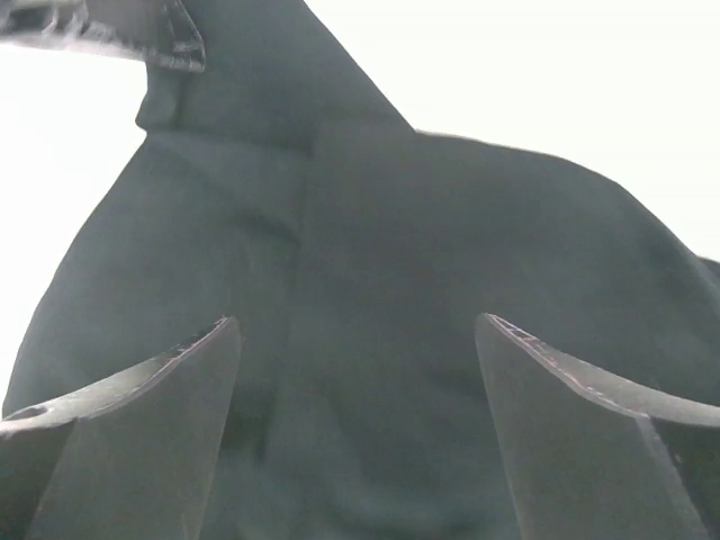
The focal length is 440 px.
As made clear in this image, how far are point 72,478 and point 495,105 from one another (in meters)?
0.200

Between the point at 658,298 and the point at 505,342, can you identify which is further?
the point at 658,298

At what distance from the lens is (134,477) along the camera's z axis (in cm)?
8.1

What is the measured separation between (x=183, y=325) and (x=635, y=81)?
0.240m

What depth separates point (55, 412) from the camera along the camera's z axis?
7.5 centimetres

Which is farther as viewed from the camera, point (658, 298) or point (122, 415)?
point (658, 298)

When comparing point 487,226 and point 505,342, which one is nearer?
point 505,342

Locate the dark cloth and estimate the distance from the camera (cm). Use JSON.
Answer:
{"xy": [383, 249], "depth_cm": 20.9}

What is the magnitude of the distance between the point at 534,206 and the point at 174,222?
0.171 metres

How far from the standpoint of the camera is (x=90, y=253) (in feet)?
0.713

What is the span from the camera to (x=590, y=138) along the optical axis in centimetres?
19.8

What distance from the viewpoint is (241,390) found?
0.224 metres

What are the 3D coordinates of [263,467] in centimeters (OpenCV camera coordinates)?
(-5.1, 10.0, 22.9)

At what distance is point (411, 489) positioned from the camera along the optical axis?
0.739 ft

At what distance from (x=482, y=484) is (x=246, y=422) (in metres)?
0.124

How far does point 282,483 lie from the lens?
0.753 ft

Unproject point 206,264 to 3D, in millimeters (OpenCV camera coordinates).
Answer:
(-76, -5, 215)

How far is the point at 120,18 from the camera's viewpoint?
14.4cm
